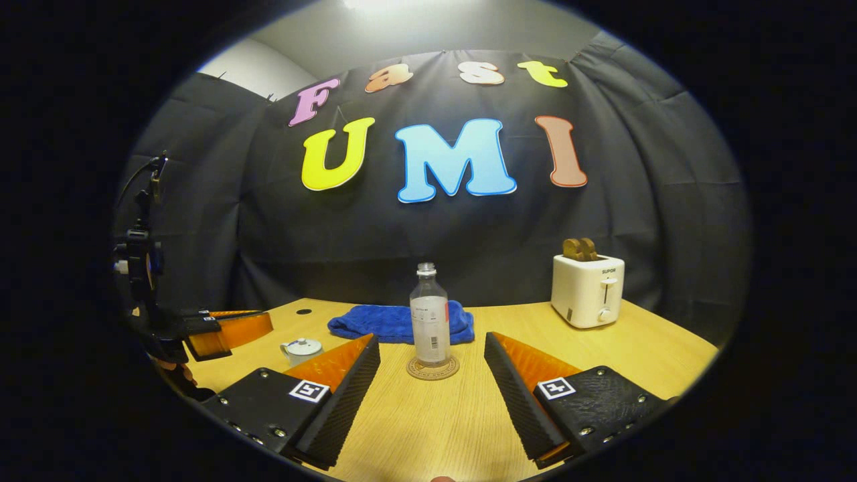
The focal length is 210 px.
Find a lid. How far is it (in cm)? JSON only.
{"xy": [302, 347], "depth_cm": 27.0}
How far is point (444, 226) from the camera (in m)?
0.636
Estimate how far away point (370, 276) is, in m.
0.708
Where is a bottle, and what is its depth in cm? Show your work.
Position in the image: (430, 302)
Endpoints: (411, 315), (448, 313)
Size in pixels = √((448 − 411)² + (315 − 313)²) = 37 px
Actual size ≈ 5.7 cm
Distance = focal length × actual size ÷ size in pixels = 210 × 5.7 ÷ 37 = 32.4 cm
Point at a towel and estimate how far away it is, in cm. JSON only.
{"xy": [370, 318], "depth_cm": 49.3}
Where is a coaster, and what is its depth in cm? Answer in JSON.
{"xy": [424, 372], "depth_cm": 30.4}
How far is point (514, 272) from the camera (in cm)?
60.6
